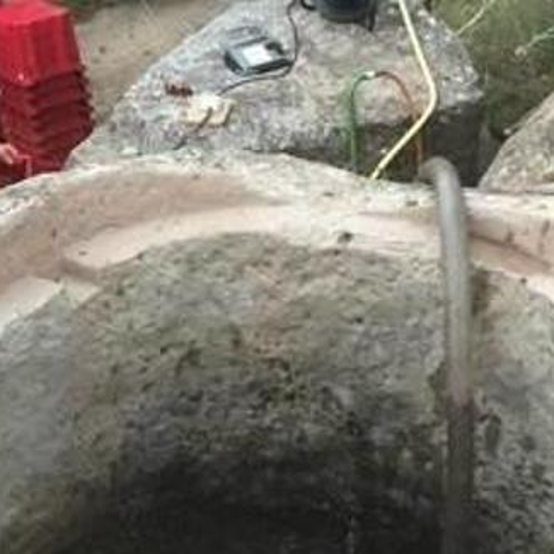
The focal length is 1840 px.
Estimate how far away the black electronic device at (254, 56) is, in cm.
639.1
